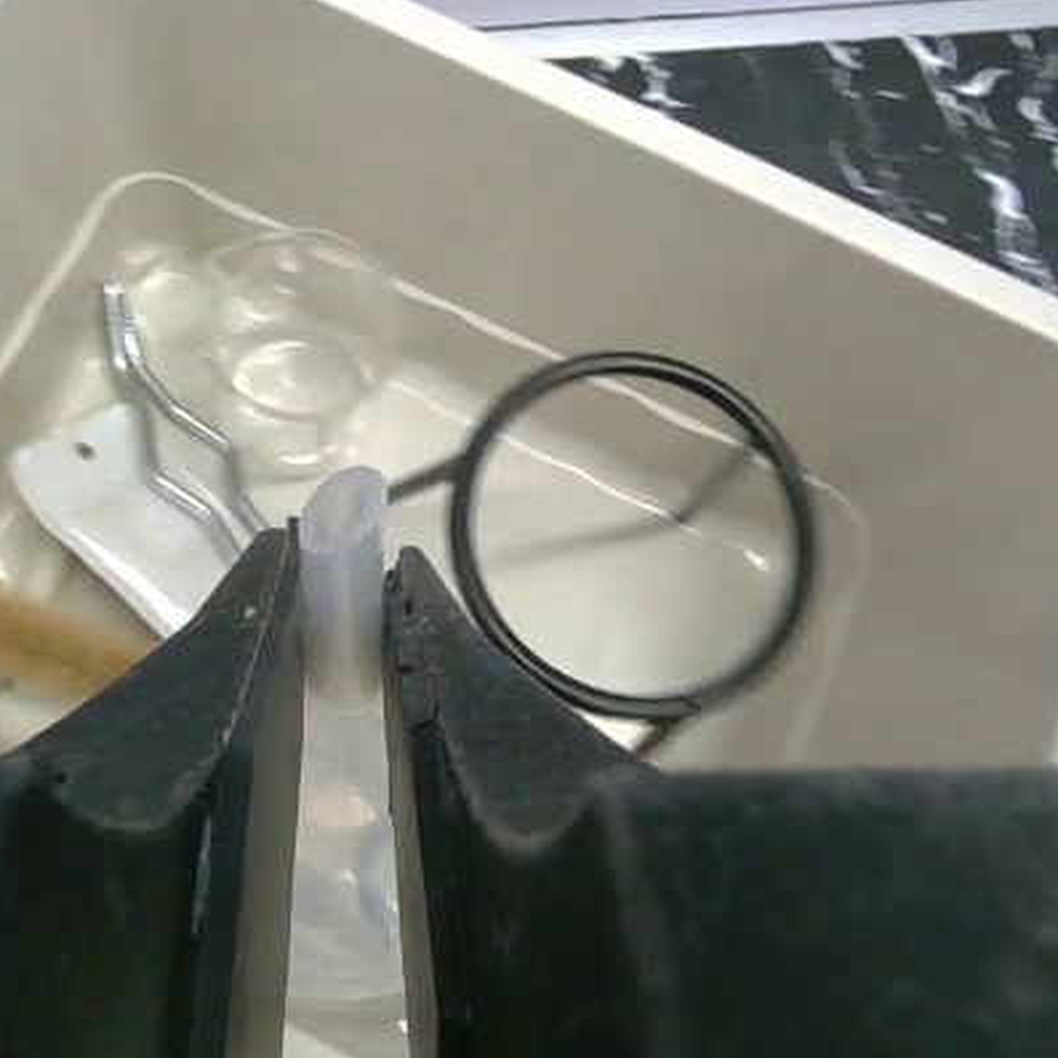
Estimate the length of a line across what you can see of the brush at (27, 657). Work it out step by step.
True size ≈ 2.5 cm
Edge pixels: (16, 686), (49, 605)
Apparent size = √((49 − 16)² + (686 − 605)²) = 87 px
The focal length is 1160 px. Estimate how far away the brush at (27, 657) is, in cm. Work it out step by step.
Depth = focal length × true size / apparent size = 1160 × 2.5 / 87 = 33.3 cm
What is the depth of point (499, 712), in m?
0.091
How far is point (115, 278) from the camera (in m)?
0.382
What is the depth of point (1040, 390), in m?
0.260
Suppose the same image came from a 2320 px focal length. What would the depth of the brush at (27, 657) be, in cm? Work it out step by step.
Depth = focal length × true size / apparent size = 2320 × 2.5 / 87 = 66.7 cm
